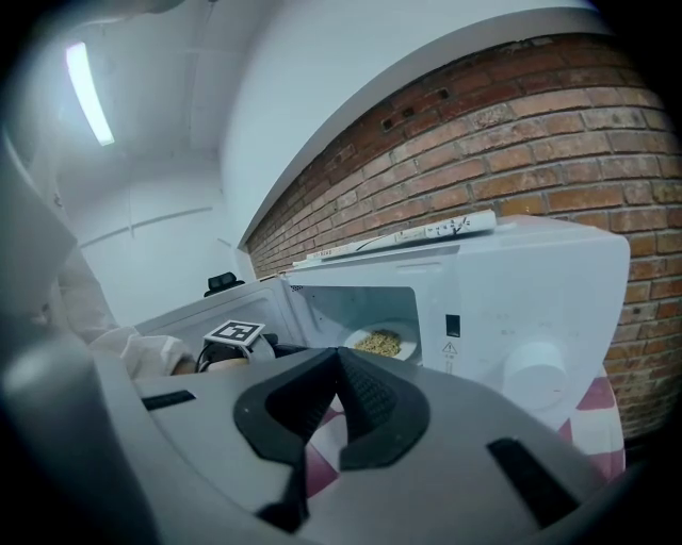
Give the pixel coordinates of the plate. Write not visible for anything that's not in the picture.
<379, 344>
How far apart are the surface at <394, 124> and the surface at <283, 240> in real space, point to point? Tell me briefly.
98.4cm
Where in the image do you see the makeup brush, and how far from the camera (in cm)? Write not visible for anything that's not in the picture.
not visible
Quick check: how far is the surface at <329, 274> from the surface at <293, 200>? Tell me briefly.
My estimate is 84.6cm.
